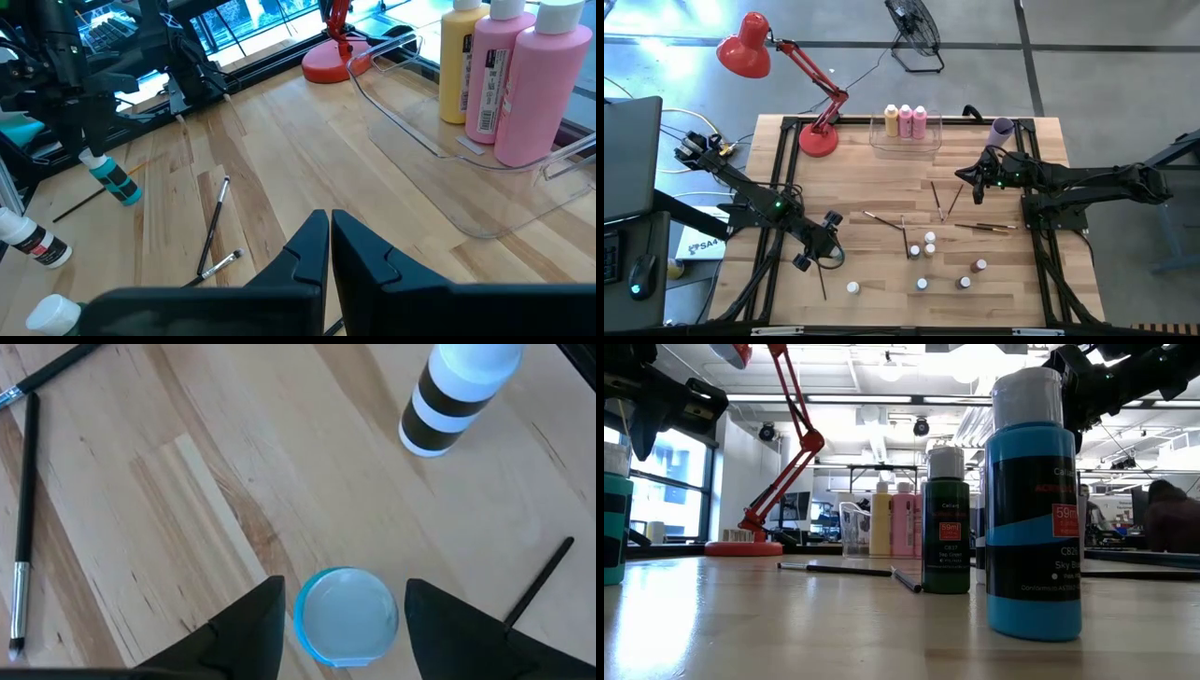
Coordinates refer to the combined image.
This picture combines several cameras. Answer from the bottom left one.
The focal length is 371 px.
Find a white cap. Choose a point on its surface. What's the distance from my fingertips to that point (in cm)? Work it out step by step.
Where the fingertips would meet: at (348, 601), depth ~ 11.0 cm
White cap: at (343, 618), depth ~ 9.9 cm
Forward = object depth - fingertip depth = 9.9 - 11.0 = -1.1 cm
Right of the fingertips ~ -0.2 cm
Down from the fingertips ~ 0.3 cm
Distance = sqrt(forward**2 + right**2 + down**2) = sqrt((-1.1)**2 + (-0.2)**2 + 0.3**2) = 1.2 cm
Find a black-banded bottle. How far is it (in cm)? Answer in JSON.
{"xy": [456, 391], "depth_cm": 15.3}
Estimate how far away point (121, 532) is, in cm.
20.8
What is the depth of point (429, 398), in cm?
16.8
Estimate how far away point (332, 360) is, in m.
0.229
